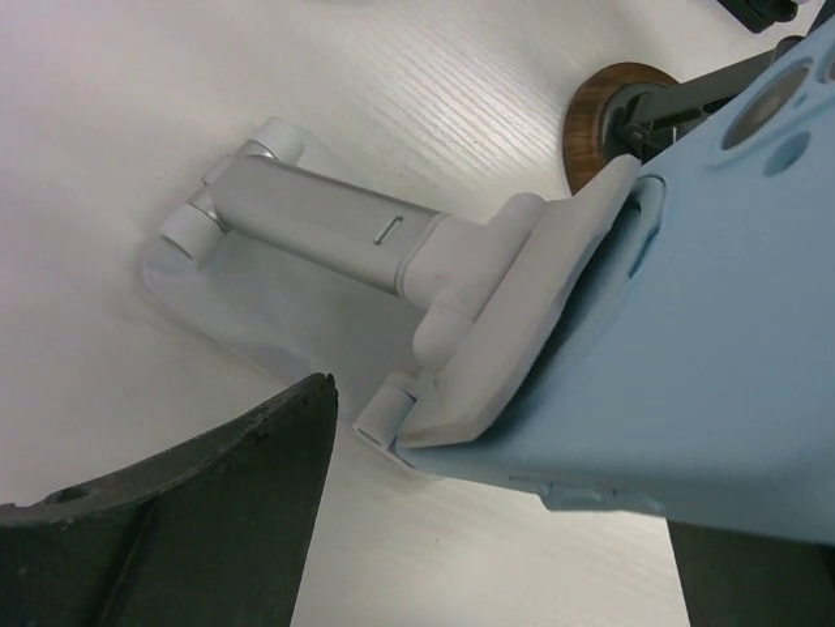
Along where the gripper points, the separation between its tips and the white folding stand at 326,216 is 0.7 in.
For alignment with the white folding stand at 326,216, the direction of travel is left.
